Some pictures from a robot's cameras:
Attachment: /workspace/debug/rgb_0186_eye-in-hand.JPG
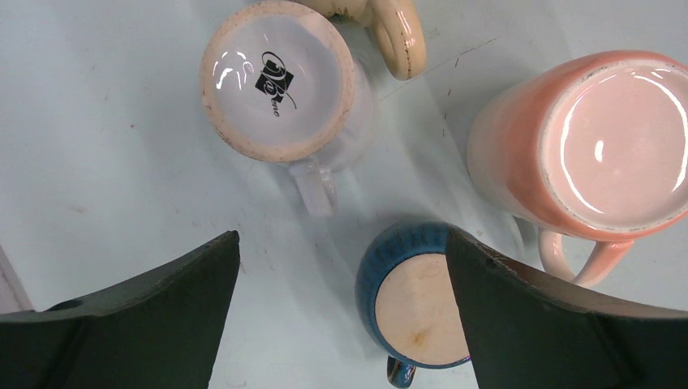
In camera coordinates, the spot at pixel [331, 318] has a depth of 10.0 inches.
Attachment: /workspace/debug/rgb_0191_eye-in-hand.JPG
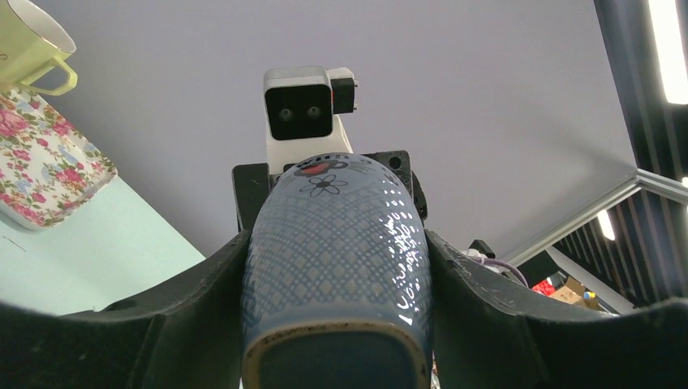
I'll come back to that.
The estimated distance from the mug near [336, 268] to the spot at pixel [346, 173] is 1.6 inches.
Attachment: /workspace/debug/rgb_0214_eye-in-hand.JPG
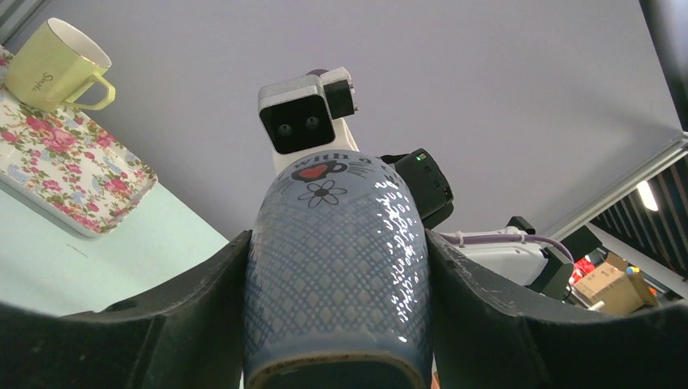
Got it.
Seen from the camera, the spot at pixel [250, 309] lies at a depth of 3.7 inches.
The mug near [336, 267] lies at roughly 3.5 inches from the camera.
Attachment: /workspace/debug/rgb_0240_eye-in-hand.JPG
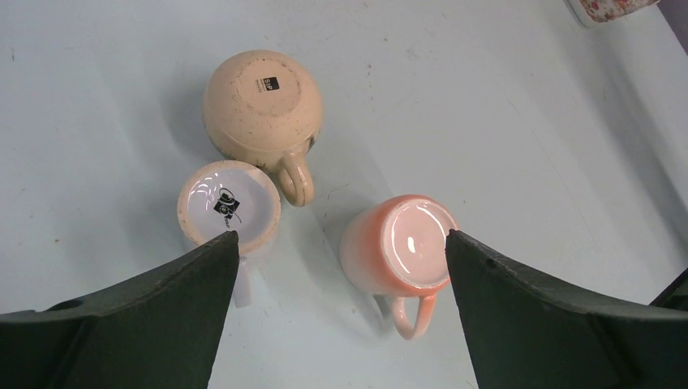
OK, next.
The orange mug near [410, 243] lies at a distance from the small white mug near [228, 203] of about 5.5 inches.
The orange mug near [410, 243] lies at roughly 10.8 inches from the camera.
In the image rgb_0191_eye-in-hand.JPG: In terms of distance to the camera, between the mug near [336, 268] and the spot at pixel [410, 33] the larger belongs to the spot at pixel [410, 33].
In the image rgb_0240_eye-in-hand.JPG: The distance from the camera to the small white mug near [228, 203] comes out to 9.5 inches.
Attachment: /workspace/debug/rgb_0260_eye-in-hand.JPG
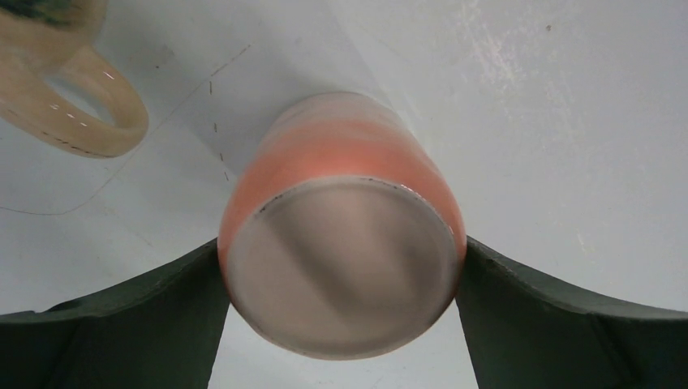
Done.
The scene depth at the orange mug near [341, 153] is 3.9 inches.
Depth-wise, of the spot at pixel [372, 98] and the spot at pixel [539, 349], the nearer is the spot at pixel [539, 349].
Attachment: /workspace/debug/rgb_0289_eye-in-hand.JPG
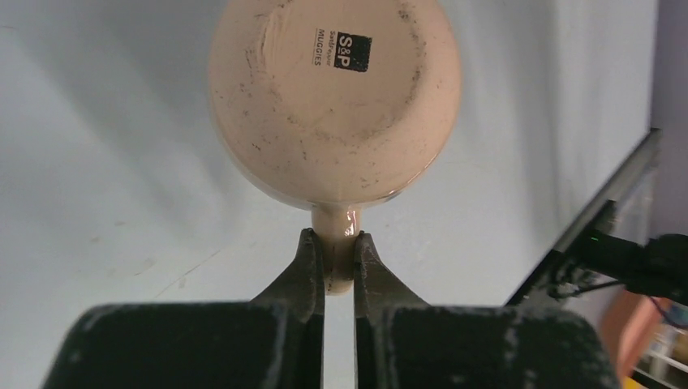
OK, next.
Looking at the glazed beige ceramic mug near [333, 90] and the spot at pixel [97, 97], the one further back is the spot at pixel [97, 97].
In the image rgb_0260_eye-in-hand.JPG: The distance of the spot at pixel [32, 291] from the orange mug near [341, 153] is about 9.2 inches.
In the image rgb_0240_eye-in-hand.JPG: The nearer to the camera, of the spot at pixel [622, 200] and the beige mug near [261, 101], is the beige mug near [261, 101].
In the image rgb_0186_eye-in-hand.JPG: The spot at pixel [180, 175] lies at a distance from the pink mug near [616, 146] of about 10.1 inches.
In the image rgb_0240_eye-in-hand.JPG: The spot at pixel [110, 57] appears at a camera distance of 12.7 inches.
